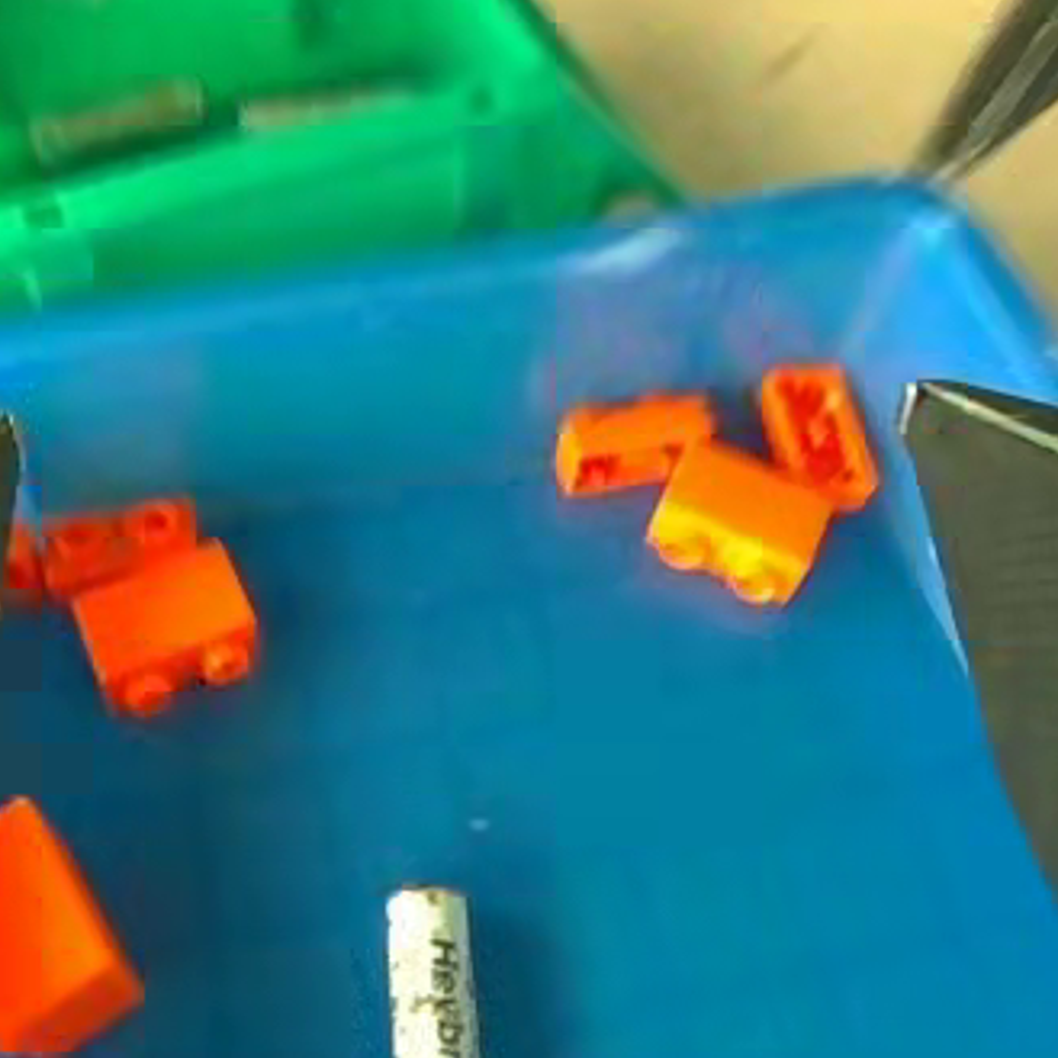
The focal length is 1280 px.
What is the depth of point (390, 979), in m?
0.211
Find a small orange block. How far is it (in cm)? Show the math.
Location: (168, 625)
Endpoints: (95, 665), (246, 601)
Size in pixels = √((246 - 95)² + (665 - 601)²) = 164 px
True size ≈ 3.0 cm
Distance = focal length · true size / size in pixels = 1280 · 3.0 / 164 = 23.4 cm
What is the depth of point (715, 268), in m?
0.247
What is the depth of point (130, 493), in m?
0.253
